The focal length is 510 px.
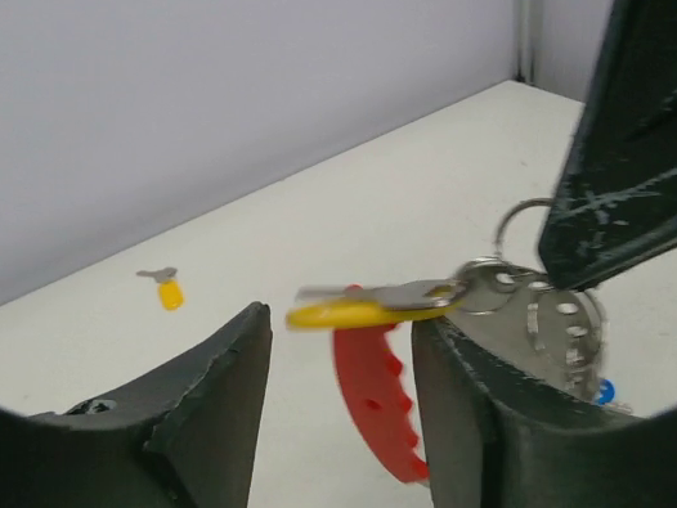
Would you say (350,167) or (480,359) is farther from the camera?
(350,167)

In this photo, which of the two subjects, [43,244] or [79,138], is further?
[43,244]

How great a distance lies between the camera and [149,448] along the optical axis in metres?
0.06

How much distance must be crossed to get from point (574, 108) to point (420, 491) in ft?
1.85

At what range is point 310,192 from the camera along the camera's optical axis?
2.135ft

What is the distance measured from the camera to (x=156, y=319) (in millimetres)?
519

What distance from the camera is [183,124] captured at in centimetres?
62.2

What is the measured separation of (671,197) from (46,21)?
1.951 feet

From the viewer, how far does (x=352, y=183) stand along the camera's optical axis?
0.65m

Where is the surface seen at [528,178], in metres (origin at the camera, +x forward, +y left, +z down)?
(0.573, -0.217, -0.087)

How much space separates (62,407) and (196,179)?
1.056 ft

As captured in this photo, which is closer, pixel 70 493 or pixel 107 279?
pixel 70 493

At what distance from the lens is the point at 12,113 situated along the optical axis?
1.755 feet

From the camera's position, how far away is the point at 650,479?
39 millimetres

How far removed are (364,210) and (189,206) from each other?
0.802 ft

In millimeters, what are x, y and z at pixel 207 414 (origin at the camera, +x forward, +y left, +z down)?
(81, 21, 26)

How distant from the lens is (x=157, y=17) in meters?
0.56
